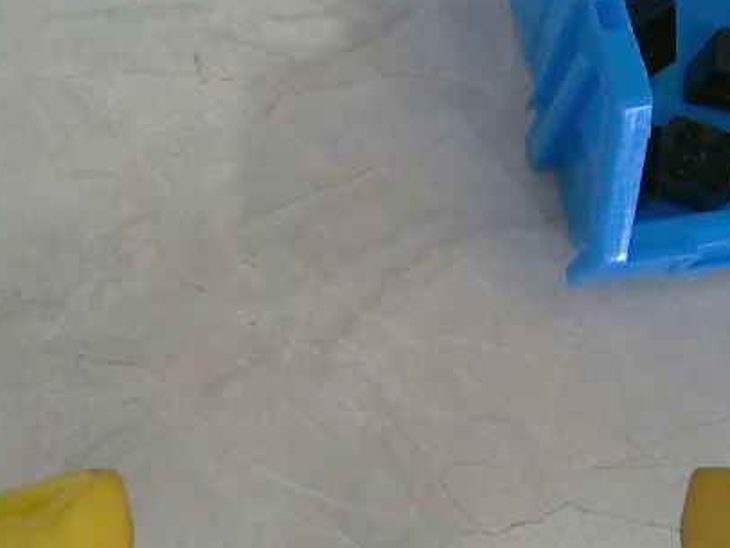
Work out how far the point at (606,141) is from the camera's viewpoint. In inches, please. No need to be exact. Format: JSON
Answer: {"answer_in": 8}
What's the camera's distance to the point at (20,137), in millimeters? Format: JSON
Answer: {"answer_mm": 321}
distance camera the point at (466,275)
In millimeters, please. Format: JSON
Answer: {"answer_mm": 302}
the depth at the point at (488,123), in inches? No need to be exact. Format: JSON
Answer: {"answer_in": 13}
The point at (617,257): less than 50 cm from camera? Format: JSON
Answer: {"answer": true}
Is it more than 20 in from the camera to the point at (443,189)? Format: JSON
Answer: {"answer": false}
